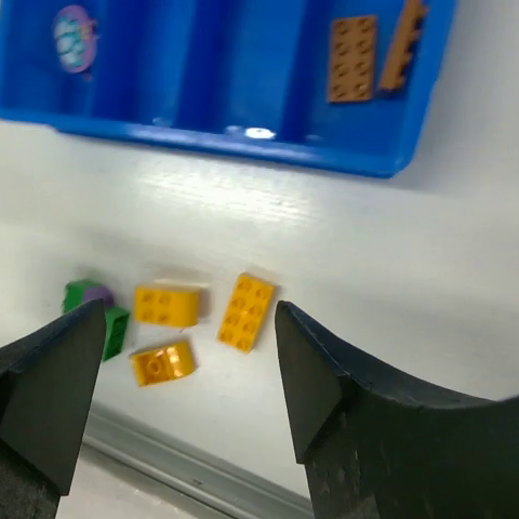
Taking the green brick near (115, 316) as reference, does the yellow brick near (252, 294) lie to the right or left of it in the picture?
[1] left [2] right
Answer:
[2]
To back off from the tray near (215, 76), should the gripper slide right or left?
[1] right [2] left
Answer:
[2]
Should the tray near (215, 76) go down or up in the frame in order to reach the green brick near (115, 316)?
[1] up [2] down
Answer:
[2]
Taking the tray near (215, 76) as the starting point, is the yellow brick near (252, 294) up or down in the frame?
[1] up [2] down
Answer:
[2]
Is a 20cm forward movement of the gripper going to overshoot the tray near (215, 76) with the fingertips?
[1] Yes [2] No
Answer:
[2]
